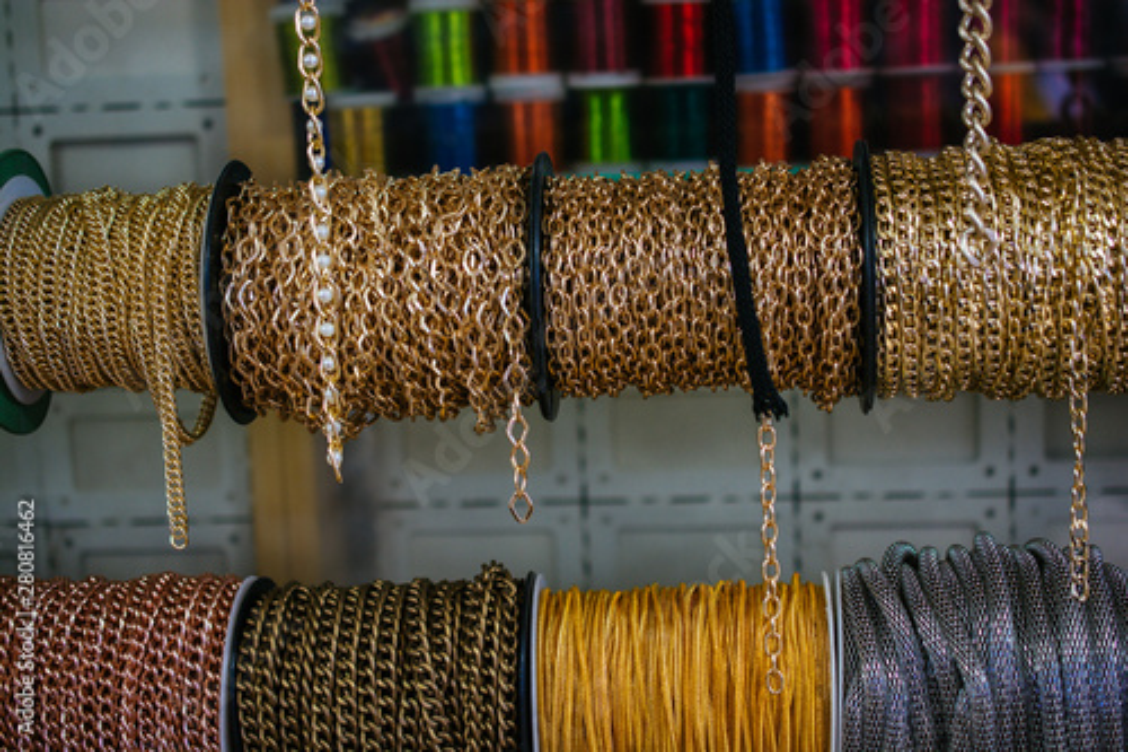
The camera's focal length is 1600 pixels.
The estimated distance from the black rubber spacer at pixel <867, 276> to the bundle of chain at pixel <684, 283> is 5.7 cm.
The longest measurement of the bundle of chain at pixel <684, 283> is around 10.0 cm.
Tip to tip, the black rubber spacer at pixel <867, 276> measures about 8.5 cm.
